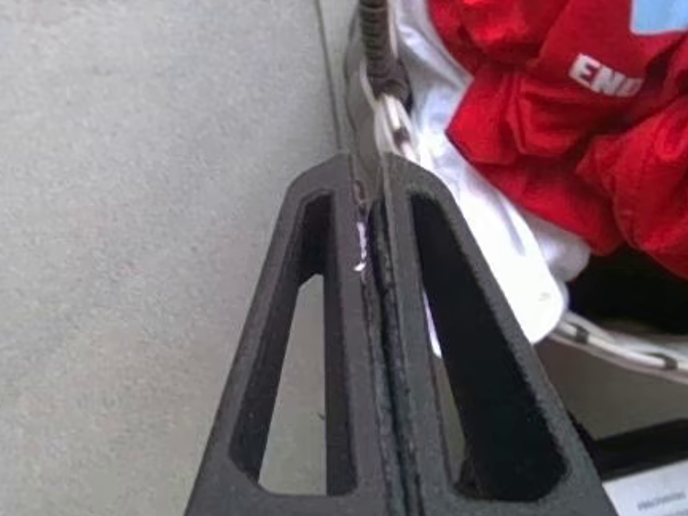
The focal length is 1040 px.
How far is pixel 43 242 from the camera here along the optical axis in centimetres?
71.2

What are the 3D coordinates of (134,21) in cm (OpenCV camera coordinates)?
(-15.4, -17.1, 73.4)

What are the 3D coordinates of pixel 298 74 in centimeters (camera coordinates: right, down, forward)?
(-3.7, -13.7, 76.9)

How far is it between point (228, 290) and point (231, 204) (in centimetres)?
6.3

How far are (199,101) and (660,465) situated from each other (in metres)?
0.399

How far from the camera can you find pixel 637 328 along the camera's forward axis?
0.511m

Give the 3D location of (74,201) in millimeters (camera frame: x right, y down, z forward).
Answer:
(-193, -40, 719)

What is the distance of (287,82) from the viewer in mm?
766

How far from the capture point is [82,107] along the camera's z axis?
0.721 meters

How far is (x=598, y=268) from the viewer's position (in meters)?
0.508

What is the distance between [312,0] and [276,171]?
13.3cm

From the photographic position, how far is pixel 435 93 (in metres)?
0.459

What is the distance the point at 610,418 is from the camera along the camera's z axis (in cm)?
81.3

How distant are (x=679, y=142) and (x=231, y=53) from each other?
0.428m

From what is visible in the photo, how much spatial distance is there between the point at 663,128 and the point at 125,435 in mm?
461

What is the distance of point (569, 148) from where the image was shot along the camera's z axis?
42.9cm

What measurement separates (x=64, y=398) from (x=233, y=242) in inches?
6.42

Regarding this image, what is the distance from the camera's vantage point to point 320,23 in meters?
0.775
